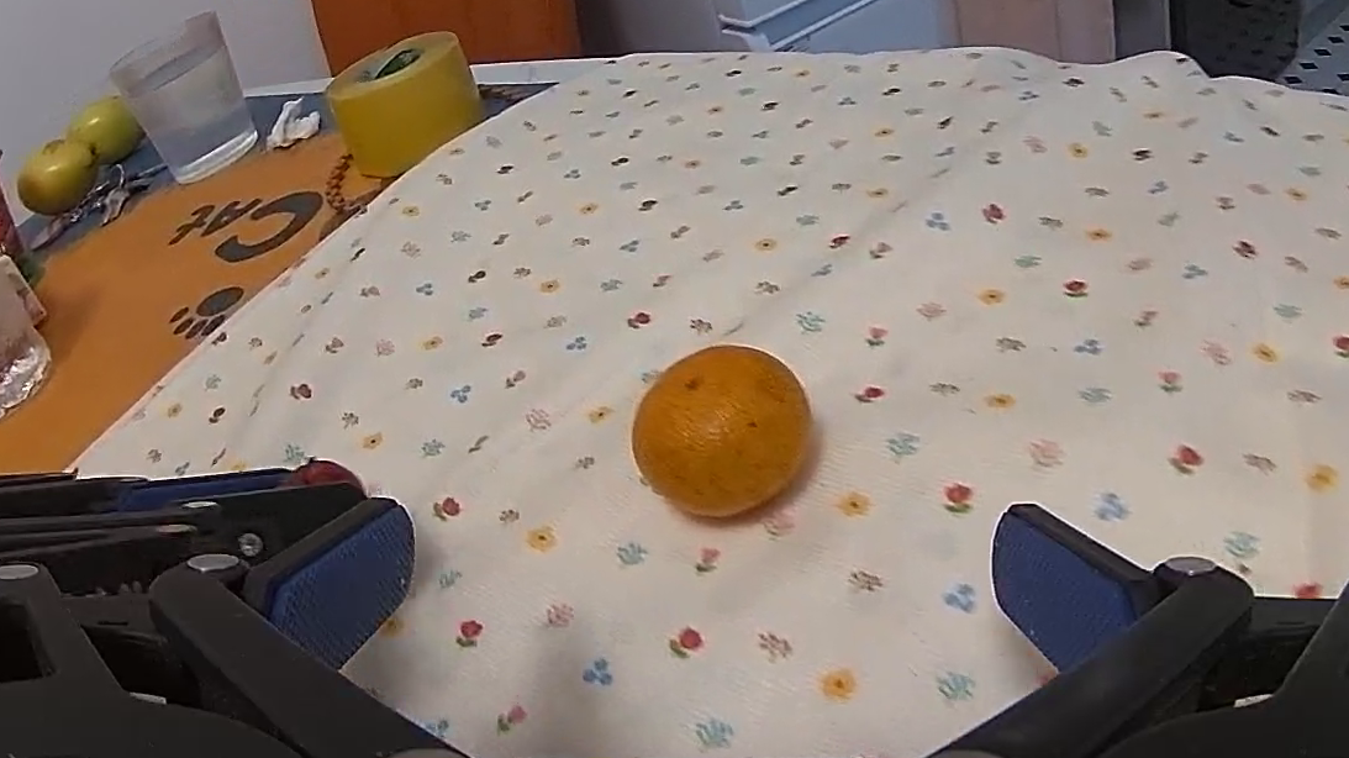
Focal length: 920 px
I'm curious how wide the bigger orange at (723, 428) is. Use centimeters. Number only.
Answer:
4.4
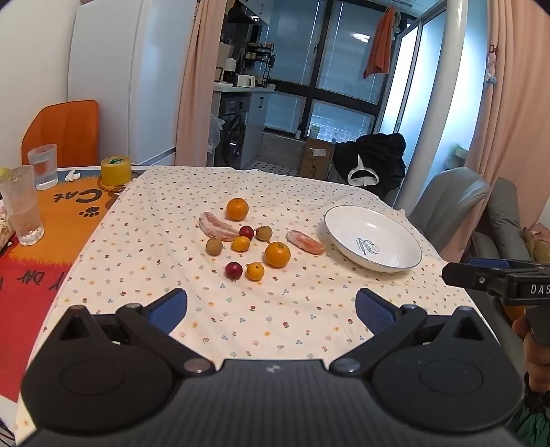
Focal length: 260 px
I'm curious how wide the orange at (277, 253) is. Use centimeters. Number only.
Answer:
3.8
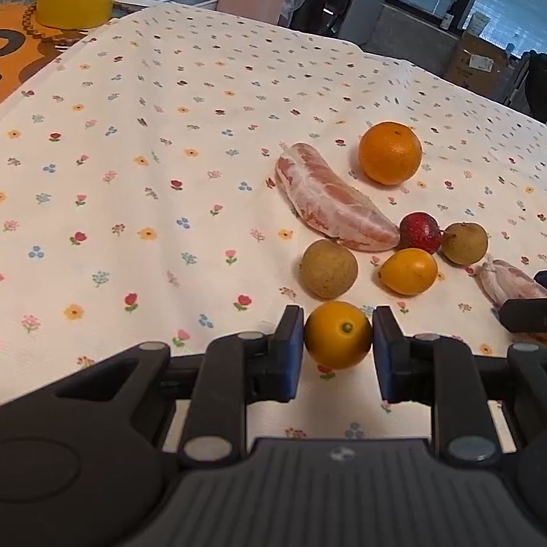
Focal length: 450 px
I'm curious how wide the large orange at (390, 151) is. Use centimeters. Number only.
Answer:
4.1
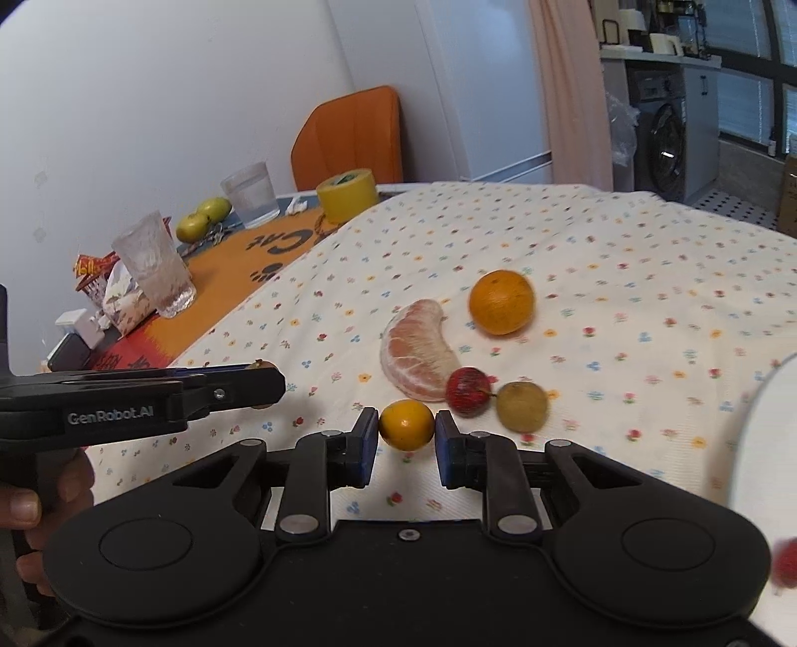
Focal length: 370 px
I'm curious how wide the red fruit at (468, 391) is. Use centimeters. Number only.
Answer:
2.4
